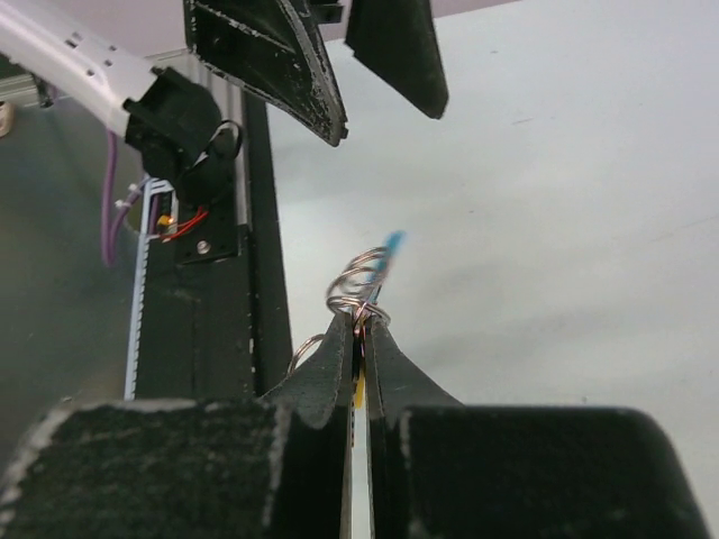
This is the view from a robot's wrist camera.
Operator: What depth does the camera see the surface at [642, 380] at (cm)? Roughly is fine. Reply in plain English.
Robot: The camera depth at the surface at [642, 380] is 38 cm.
Operator: What's the depth to the surface at [425, 156] (cm)? Roughly is fine. Reply in plain English.
Robot: In this image, the depth of the surface at [425, 156] is roughly 53 cm.
Operator: If you measured straight from the surface at [246, 271] to the surface at [642, 380] with a ruler, what would you get (cm)? Roughly is fine. Reply in plain English.
Robot: The distance from the surface at [246, 271] to the surface at [642, 380] is 39 cm.
Operator: Of the two, the surface at [54, 174] and the surface at [246, 271], which is closest to the camera? Reply in plain English.
Robot: For the surface at [54, 174] versus the surface at [246, 271], closer to the camera is the surface at [246, 271].
Operator: How much distance separates the camera from the surface at [117, 49] (cm)? Roughly is fine. Reply in plain English.
Robot: From the look of it, the surface at [117, 49] is 41 cm from the camera.
Operator: Camera-to-surface at [645, 237] range (cm)? Roughly is fine. Reply in plain English.
Robot: The depth of the surface at [645, 237] is 44 cm.
